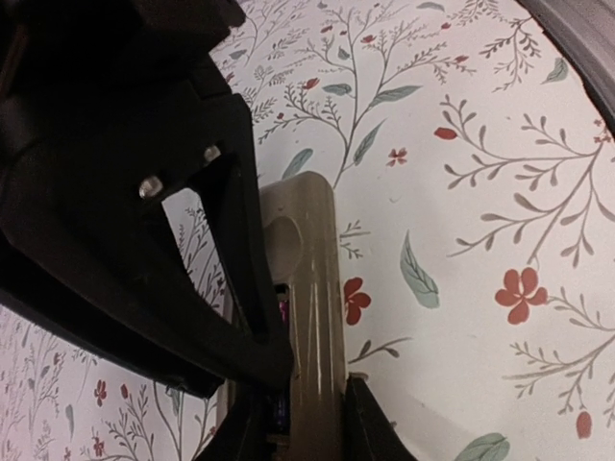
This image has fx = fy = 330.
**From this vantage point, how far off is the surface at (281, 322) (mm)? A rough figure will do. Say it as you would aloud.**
ninety millimetres

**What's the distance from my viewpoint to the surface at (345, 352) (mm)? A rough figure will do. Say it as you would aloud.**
one hundred nine millimetres

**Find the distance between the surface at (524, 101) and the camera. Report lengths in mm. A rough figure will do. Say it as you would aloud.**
one hundred twenty-three millimetres

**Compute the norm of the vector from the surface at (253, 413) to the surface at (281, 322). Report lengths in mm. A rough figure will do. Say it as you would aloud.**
twenty-seven millimetres

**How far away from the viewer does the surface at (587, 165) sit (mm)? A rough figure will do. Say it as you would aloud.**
ninety-five millimetres

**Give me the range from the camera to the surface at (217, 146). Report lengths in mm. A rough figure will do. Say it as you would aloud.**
seventy-seven millimetres

